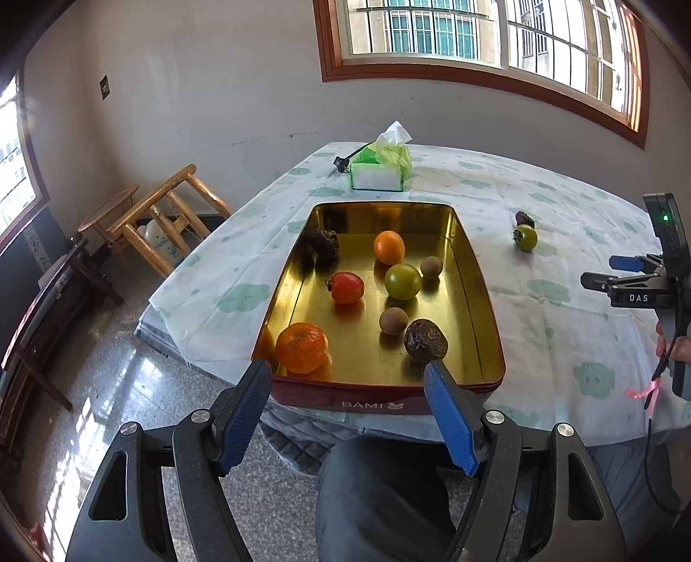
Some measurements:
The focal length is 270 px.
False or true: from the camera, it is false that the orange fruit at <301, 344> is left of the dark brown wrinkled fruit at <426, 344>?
False

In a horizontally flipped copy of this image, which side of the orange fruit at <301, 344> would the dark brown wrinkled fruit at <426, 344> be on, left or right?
Left

